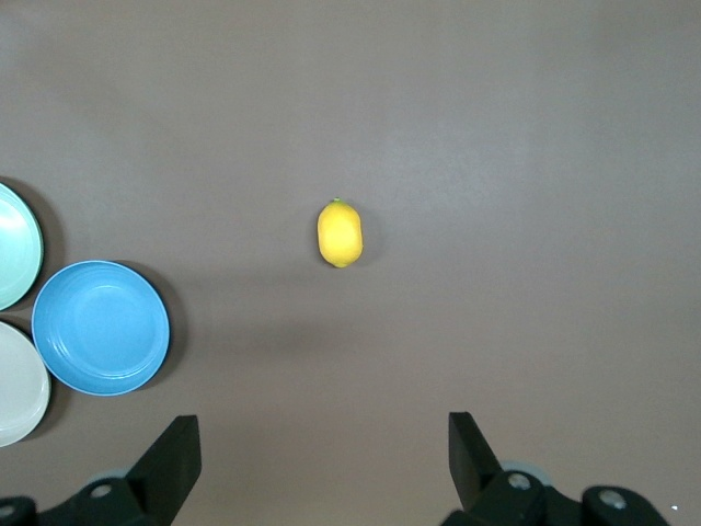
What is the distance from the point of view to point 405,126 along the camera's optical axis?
586mm

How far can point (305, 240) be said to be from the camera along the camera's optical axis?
60.8 centimetres

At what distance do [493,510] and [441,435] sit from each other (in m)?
0.587

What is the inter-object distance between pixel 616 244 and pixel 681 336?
0.552 feet

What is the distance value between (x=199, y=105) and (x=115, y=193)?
17.6 centimetres

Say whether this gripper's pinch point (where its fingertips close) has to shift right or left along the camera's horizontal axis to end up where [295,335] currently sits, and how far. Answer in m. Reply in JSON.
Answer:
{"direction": "left", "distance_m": 0.075}

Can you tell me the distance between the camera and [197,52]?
22.97 inches

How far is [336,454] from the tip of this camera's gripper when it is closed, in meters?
0.531

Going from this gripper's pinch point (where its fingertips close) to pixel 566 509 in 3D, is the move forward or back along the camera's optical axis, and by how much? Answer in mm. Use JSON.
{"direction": "back", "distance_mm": 63}

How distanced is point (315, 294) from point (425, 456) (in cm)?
29.7

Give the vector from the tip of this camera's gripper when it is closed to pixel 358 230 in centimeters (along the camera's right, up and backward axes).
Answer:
(1.8, 10.4, -38.8)

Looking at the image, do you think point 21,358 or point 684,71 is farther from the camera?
point 21,358

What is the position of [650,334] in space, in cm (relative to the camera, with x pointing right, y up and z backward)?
(43.0, -10.1, -60.8)

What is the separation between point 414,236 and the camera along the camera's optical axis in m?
0.603

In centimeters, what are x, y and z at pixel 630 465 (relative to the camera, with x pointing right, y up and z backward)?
(41.6, -30.1, -63.1)

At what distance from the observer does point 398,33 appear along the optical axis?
0.573m

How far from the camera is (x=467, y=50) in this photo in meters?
0.573

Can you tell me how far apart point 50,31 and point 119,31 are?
97mm

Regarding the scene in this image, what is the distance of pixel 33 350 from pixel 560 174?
0.803 meters

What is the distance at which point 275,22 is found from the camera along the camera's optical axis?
1.890 ft

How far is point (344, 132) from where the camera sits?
59.0 centimetres

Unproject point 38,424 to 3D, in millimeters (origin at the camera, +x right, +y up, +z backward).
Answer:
(-485, -246, -647)

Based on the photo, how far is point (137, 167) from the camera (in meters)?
0.603

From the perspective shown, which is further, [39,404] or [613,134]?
[39,404]
